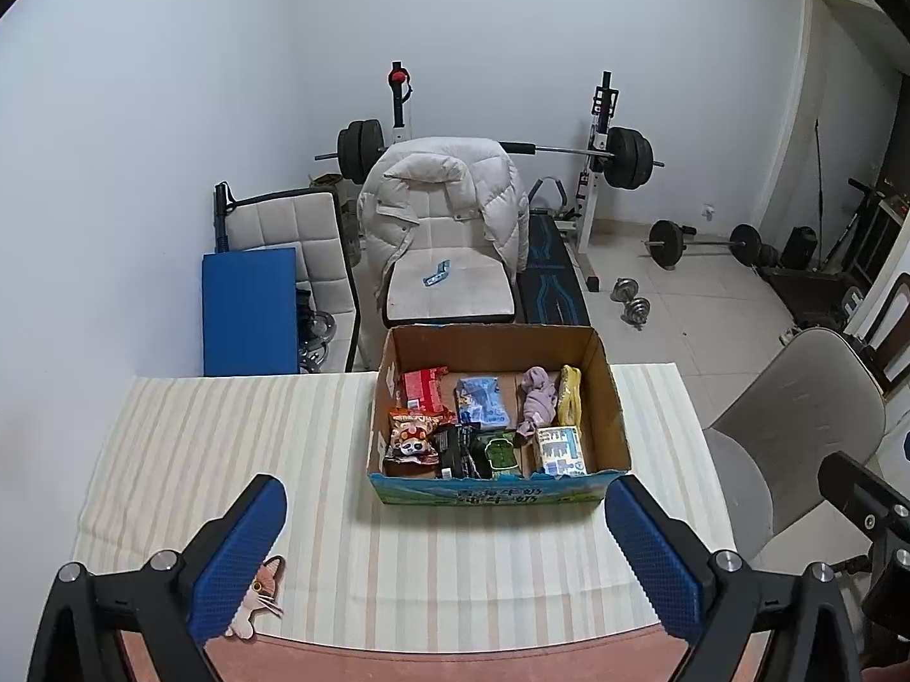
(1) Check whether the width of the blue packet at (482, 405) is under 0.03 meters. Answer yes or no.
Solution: no
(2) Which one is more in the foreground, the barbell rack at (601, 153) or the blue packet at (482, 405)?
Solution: the blue packet
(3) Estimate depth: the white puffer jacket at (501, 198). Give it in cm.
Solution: 123.5 centimeters
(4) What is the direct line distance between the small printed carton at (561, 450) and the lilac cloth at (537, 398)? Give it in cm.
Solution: 9.1 centimeters
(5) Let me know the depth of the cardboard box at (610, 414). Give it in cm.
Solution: 50.0 centimeters
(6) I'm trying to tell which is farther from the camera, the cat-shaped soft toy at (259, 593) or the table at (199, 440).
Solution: the table
